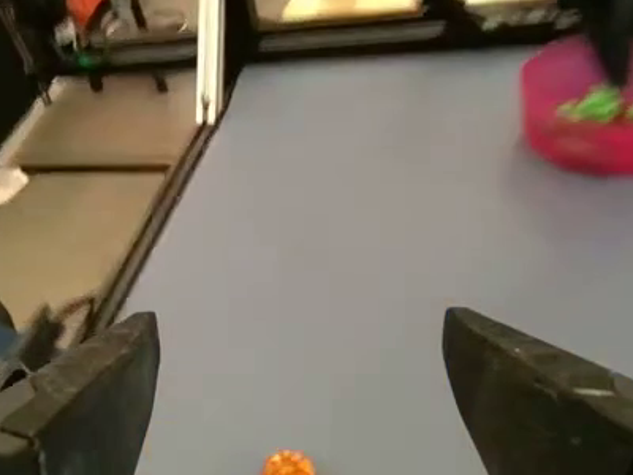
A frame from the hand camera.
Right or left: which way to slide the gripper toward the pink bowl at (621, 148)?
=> right
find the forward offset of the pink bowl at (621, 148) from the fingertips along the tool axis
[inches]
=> 8.6 in
